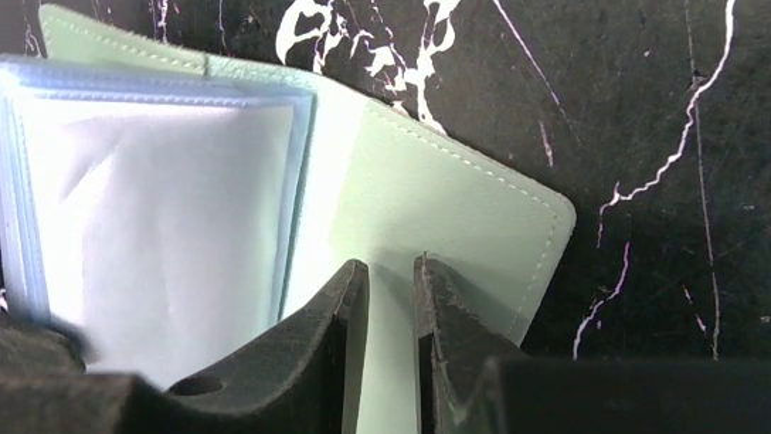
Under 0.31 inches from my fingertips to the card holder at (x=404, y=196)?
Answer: Nope
